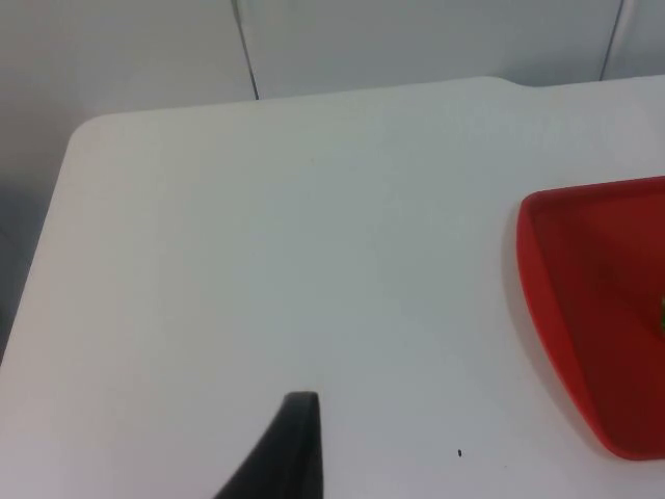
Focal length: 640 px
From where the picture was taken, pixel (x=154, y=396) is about 51.7 centimetres away.
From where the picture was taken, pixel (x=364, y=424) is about 48.7 centimetres away.
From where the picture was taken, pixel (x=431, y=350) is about 52.0 centimetres away.
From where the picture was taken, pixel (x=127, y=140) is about 71.5 centimetres away.
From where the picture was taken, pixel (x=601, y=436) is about 45.3 centimetres away.
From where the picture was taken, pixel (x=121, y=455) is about 48.8 centimetres away.
